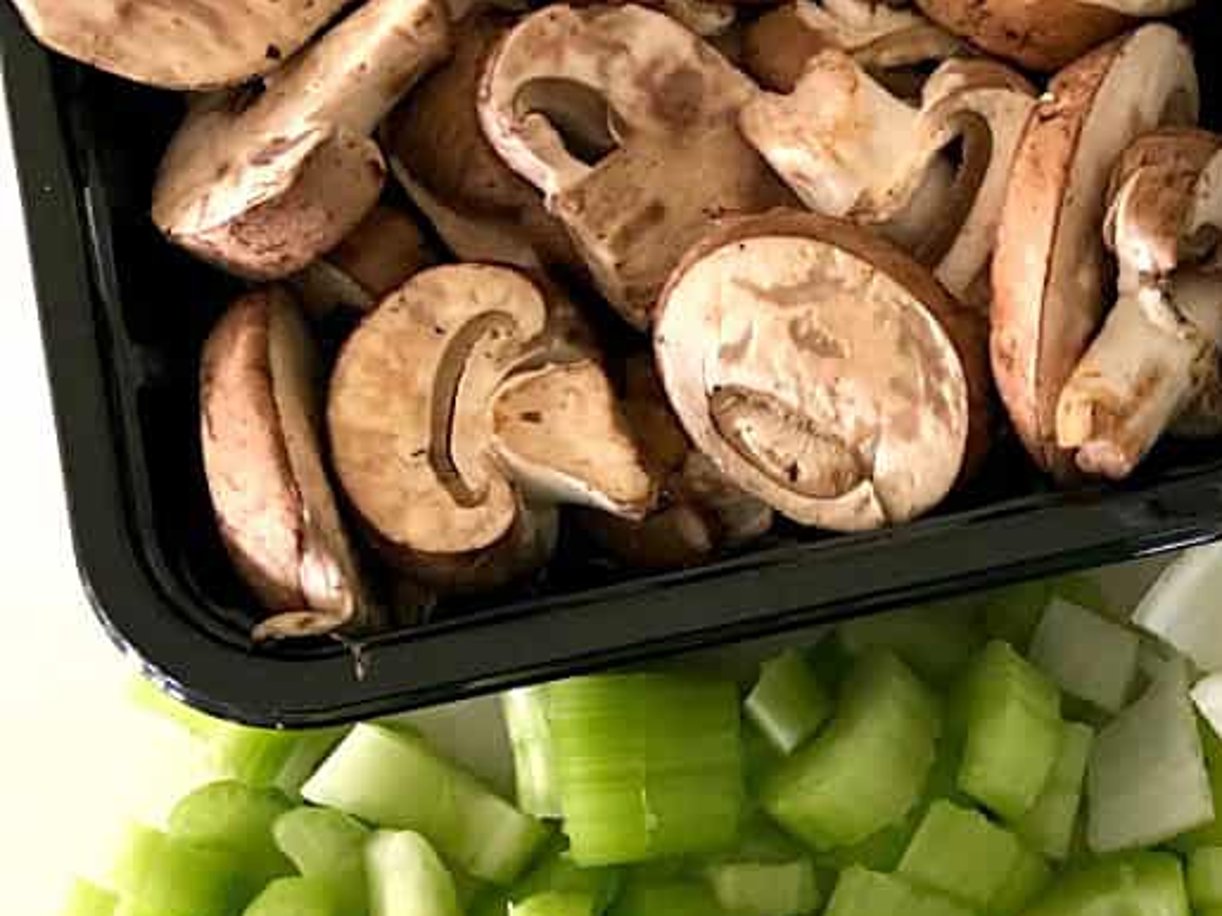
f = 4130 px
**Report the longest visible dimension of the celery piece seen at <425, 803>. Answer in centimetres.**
Approx. 2.8 centimeters

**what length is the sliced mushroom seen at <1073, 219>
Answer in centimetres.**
Approx. 4.7 centimeters

